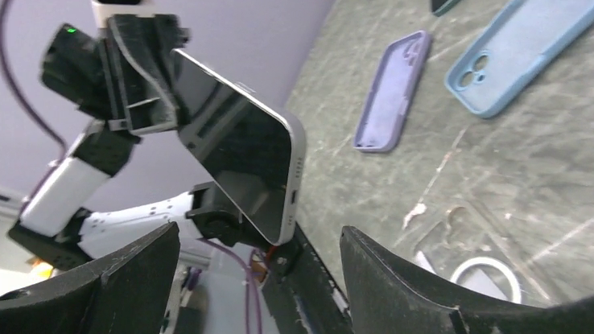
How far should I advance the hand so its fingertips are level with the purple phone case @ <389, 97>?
about 28.7 centimeters
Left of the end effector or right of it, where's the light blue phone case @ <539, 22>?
right
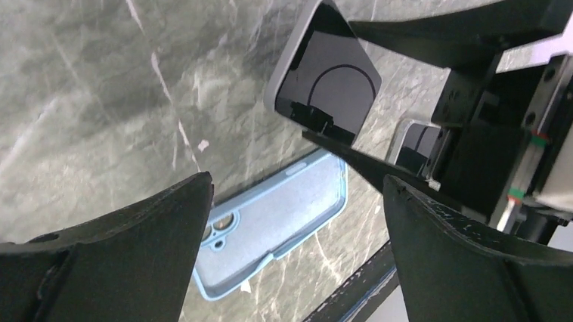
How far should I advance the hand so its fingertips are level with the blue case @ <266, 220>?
about 3.5 centimeters
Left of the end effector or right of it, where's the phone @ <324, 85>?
right
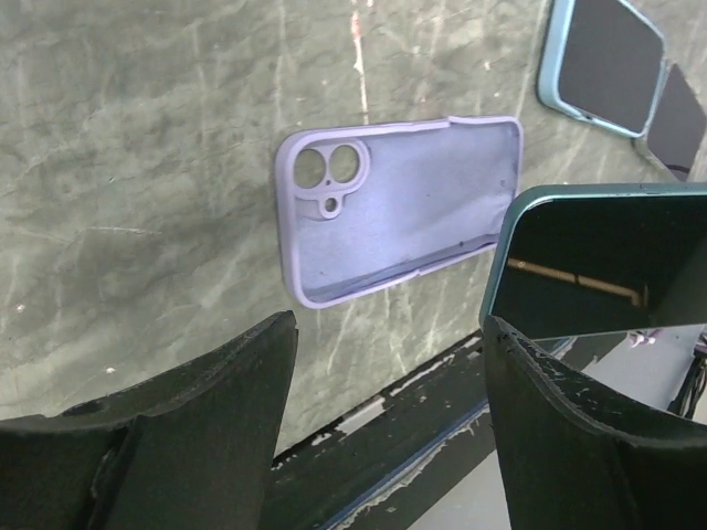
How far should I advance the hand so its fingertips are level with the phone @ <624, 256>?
about 3.4 centimeters
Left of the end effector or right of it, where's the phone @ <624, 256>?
right
